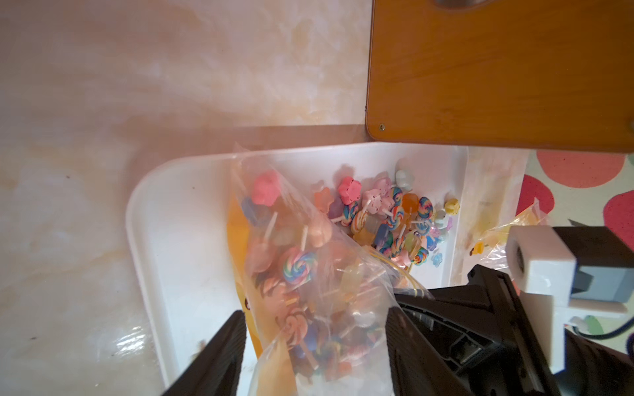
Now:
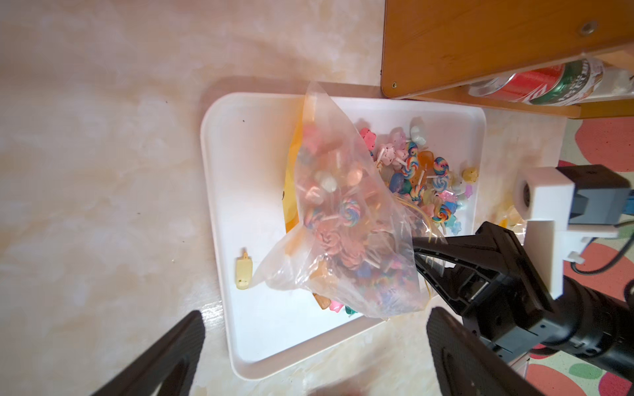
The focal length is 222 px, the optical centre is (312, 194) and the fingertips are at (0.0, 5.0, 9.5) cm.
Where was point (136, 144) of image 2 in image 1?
[18, 243]
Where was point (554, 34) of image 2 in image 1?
[591, 119]
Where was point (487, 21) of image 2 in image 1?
[502, 80]
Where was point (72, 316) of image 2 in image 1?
out of view
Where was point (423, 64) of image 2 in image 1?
[418, 112]
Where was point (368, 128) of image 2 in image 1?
[351, 177]
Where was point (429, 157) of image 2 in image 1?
[414, 200]
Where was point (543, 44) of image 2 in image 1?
[576, 128]
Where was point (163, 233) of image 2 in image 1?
[78, 353]
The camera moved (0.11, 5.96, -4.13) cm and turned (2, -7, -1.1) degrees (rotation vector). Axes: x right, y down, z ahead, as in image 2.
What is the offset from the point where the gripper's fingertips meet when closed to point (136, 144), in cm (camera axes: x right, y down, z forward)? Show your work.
In image 1: (18, 243)
Lens distortion: small
With the camera's turn undone = (18, 243) rotated by (-2, 7, 1.1) degrees = (80, 239)
Disparity in y = 239 - 144 = 95 px
Pixels from centre = 239 - 194 = 45 px
Depth = (focal length × move down - pixels from centre × move ahead) / disparity = (222 × 5.96 - 45 × (-4.13)) / 95 = (1323.12 - (-185.85)) / 95 = 1508.97 / 95 = 15.9 cm
Right of the camera ≈ -12.6 cm
Down from the camera ≈ -3.4 cm
From the fingertips = (right, down, depth) - fingertips = (-12.6, -3.4, 15.9) - (0.0, 5.0, 9.5) = (-12.6, -8.4, 6.4) cm
Would closing now pinch that exact spot? no
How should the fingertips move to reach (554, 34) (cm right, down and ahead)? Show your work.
In image 1: (591, 119)
Lens distortion: small
With the camera's turn undone = (591, 119) rotated by (-2, 7, 1.1) degrees = (671, 121)
Disparity in x = 671 - 554 = 117 px
Pixels from centre = 671 - 312 = 359 px
Depth = (focal length × move right - pixels from centre × move ahead) / disparity = (222 × 0.11 - 359 × (-4.13)) / 117 = (24.42 - (-1482.67)) / 117 = 1507.09 / 117 = 12.9 cm
Right of the camera ≈ 14.1 cm
Down from the camera ≈ -8.7 cm
From the fingertips = (right, down, depth) - fingertips = (14.1, -8.7, 12.9) - (0.0, 5.0, 9.5) = (14.1, -13.7, 3.4) cm
Would closing now pinch that exact spot? no
